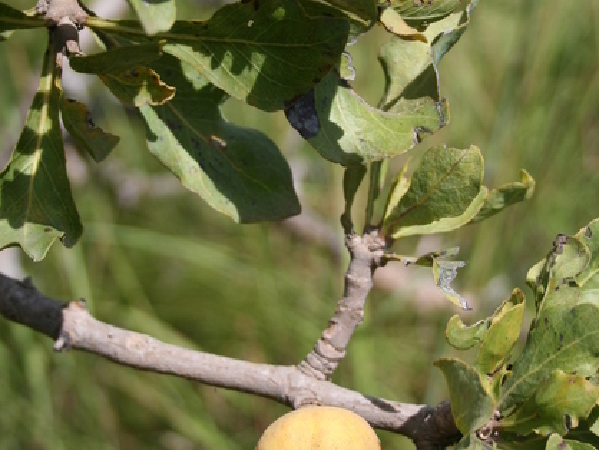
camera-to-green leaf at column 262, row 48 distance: 30.5cm.
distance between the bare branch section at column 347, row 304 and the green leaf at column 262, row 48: 7.3cm.
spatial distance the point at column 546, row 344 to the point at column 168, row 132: 10.5cm.
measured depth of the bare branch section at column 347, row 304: 34.2cm.
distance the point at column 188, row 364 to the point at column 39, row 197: 5.3cm.
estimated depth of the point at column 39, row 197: 31.8cm.
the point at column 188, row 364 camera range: 33.0cm.
